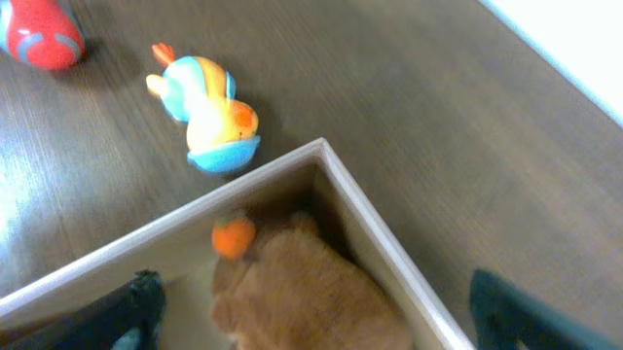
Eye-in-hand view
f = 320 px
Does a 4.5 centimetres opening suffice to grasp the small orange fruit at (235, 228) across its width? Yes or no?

Yes

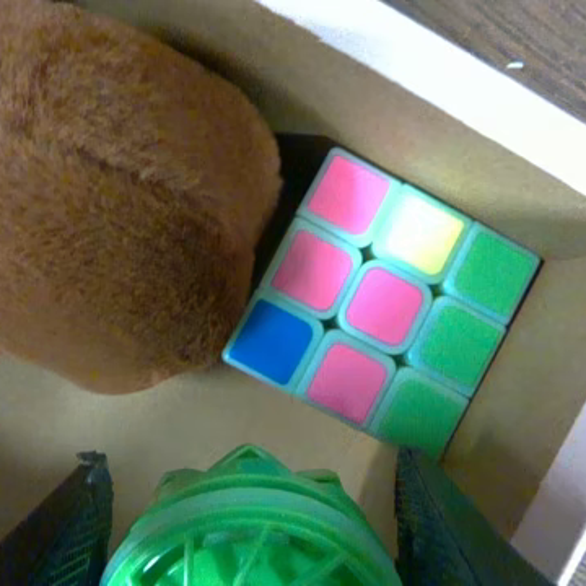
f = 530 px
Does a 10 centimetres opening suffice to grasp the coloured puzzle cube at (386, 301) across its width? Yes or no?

Yes

